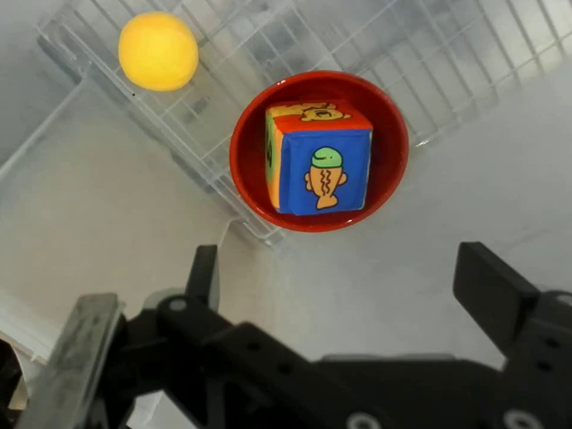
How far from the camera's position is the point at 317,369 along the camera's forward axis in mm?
83

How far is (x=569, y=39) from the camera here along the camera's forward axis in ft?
1.29

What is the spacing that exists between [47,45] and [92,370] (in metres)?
0.40

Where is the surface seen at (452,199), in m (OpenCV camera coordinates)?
(0.176, -0.016, 0.475)

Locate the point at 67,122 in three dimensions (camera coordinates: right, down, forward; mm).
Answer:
(-182, -76, 354)

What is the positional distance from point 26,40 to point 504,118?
446 mm

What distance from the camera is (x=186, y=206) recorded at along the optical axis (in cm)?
42.9

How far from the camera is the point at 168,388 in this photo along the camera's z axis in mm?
113

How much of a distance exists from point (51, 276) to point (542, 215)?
1.556ft

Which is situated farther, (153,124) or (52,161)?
(153,124)

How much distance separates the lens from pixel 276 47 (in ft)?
1.30

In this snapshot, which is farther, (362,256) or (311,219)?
(362,256)

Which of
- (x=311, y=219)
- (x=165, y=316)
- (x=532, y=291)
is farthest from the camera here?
(x=311, y=219)

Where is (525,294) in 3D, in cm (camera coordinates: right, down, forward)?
(6.8, 2.3, 12.8)

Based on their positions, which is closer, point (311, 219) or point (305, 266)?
point (311, 219)

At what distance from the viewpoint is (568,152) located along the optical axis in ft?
1.46

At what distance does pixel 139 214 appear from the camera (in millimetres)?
365

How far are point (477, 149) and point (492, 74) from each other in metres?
0.07

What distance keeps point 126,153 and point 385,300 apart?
13.71 inches

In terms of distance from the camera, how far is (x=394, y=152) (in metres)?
0.38

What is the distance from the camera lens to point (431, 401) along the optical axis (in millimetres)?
85

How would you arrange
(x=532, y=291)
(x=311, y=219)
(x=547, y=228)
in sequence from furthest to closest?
(x=547, y=228) → (x=311, y=219) → (x=532, y=291)

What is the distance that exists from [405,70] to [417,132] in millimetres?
63
